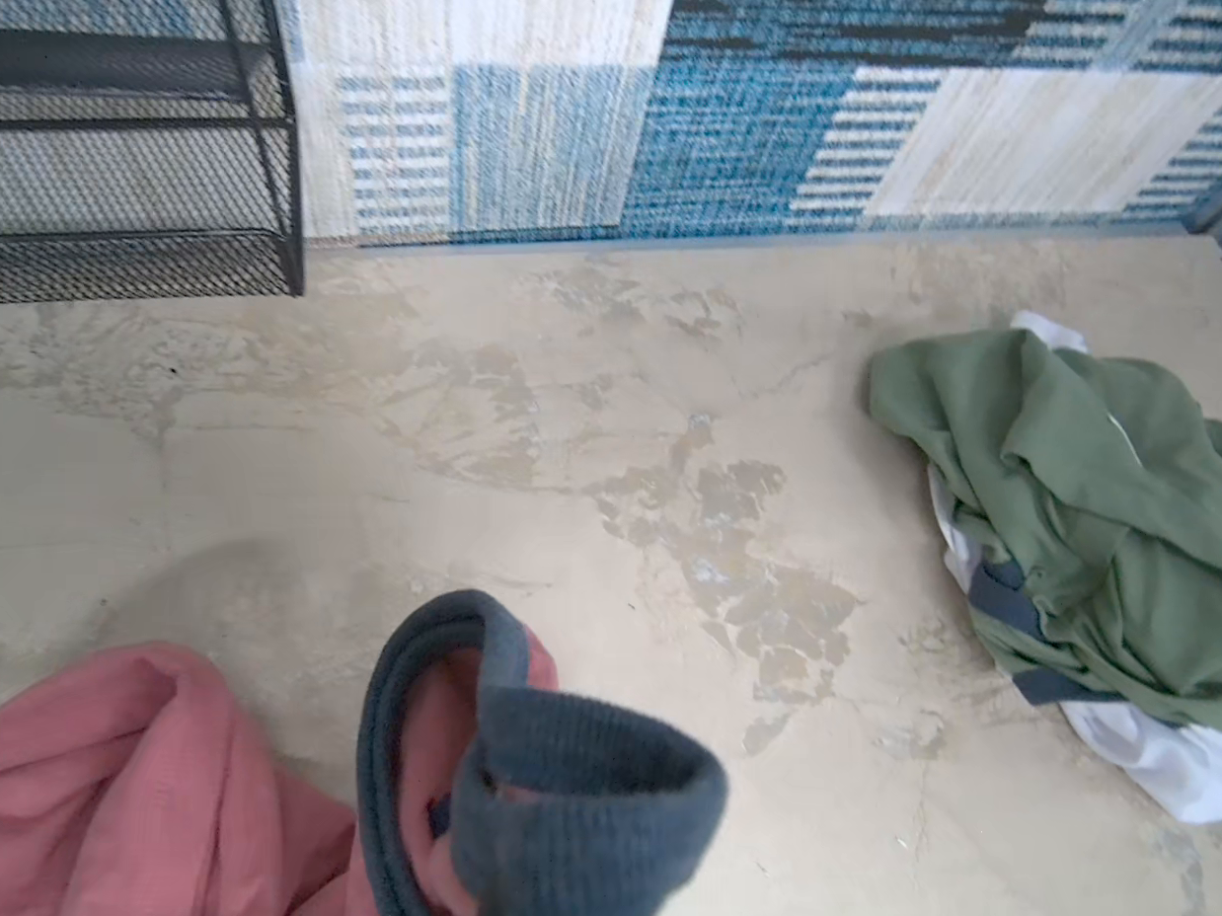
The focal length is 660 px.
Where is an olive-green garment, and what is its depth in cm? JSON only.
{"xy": [1140, 507], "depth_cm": 33.7}
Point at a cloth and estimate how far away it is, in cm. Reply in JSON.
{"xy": [153, 877], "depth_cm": 24.5}
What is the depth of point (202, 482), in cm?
38.4
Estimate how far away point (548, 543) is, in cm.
39.3
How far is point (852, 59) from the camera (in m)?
0.44
